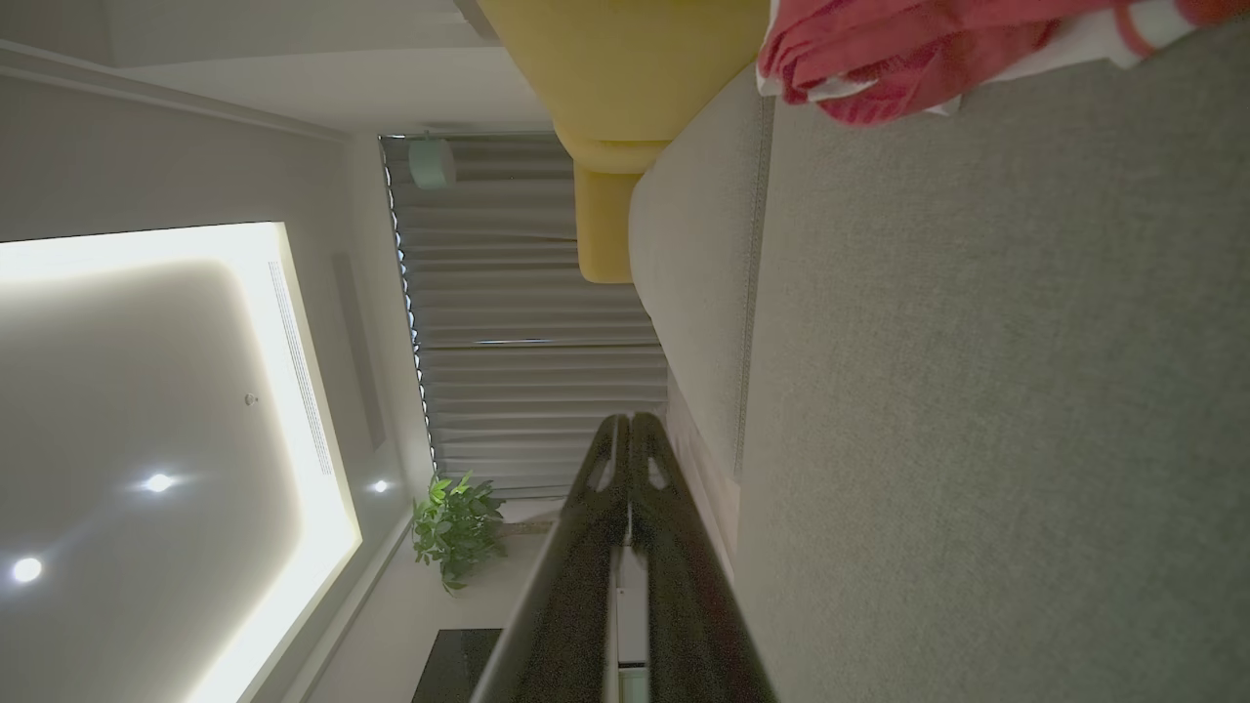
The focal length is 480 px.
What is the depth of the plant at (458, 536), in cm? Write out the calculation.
True size ≈ 69.8 cm
Edge pixels: (455, 486), (461, 587)
Apparent size = √((461 - 455)² + (587 - 486)²) = 101 px
Distance = focal length × true size / apparent size = 480 × 69.8 / 101 = 331.7 cm
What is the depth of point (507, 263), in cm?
356.2
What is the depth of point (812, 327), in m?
0.273
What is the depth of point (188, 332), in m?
2.212
